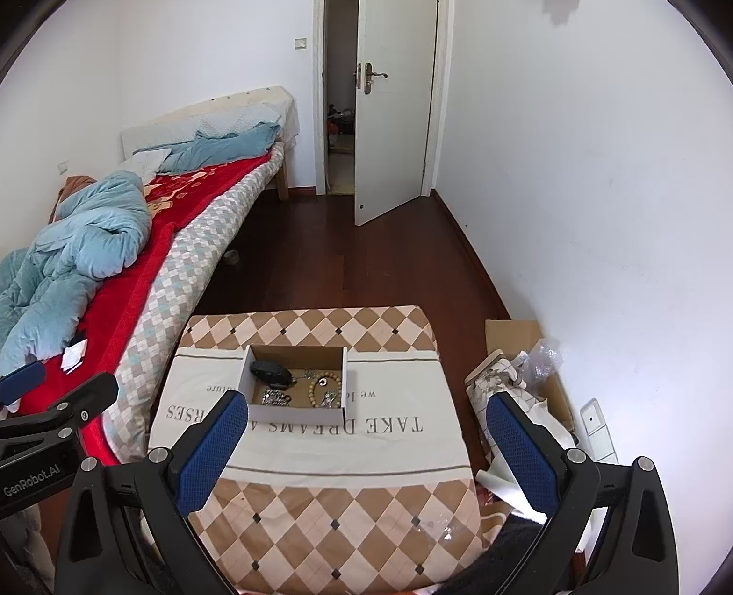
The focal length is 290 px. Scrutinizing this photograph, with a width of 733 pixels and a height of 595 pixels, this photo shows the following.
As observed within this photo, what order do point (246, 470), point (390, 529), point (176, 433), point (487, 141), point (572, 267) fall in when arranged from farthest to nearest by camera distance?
point (487, 141)
point (572, 267)
point (176, 433)
point (246, 470)
point (390, 529)

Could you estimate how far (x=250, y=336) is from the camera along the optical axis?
0.593 metres

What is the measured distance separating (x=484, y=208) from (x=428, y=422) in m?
1.295

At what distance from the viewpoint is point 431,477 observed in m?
0.389

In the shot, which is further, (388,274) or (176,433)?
(388,274)

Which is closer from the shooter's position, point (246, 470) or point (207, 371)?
point (246, 470)

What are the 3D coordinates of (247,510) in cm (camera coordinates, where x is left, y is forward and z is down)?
(18.5, 32.9, 32.8)

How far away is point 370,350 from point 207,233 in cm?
75.4

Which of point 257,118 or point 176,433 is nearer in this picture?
point 176,433

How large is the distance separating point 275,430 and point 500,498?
66.8 cm

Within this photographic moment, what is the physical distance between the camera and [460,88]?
145.6 centimetres

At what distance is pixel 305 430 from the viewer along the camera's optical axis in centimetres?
44.7

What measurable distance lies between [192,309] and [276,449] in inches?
20.53

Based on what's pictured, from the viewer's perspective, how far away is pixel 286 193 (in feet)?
7.146

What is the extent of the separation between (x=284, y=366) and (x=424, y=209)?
1888 mm

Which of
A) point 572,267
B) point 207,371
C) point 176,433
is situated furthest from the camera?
point 572,267

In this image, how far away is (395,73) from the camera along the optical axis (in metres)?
1.355

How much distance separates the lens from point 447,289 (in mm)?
1444

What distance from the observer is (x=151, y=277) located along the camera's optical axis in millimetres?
670

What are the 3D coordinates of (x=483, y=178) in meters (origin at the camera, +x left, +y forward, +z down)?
(-0.628, 1.372, -0.647)

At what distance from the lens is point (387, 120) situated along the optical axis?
1.556 metres

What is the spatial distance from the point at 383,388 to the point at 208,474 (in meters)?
0.469

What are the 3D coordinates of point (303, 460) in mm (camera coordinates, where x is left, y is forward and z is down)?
(102, 405, 263)
